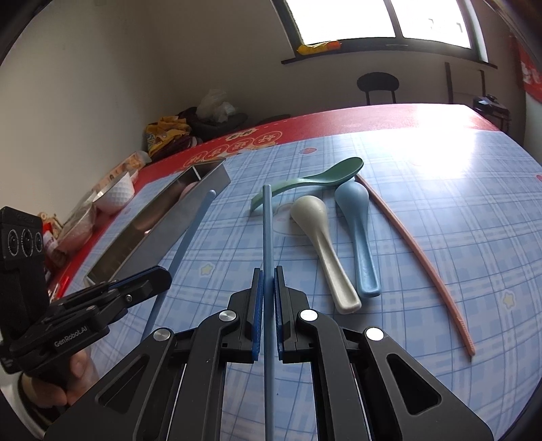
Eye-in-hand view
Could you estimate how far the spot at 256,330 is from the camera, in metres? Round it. I'd estimate 0.07 metres.
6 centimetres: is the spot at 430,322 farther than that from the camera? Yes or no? Yes.
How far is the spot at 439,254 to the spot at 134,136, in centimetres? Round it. They're about 127 centimetres apart.
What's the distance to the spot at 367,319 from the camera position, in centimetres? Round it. I'd say 12 centimetres.
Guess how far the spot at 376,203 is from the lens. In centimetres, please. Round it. The depth is 19 centimetres.
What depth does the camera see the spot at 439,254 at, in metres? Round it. It's about 0.13 metres away.
